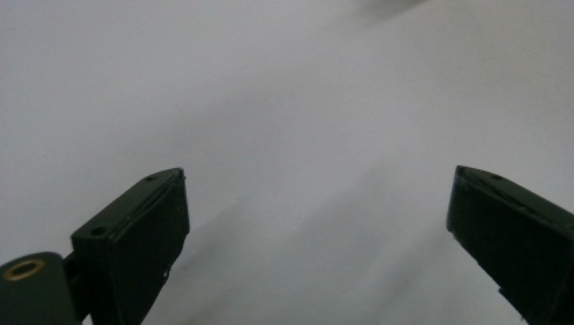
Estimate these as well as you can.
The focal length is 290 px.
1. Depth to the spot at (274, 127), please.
14.2 cm.
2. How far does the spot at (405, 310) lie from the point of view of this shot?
10.3 cm.
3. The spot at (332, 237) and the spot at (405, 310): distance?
3.6 cm.
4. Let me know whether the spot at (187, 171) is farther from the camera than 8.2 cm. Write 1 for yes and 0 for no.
1
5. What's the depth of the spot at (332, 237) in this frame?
11.6 cm.
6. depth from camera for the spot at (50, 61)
15.6 cm.
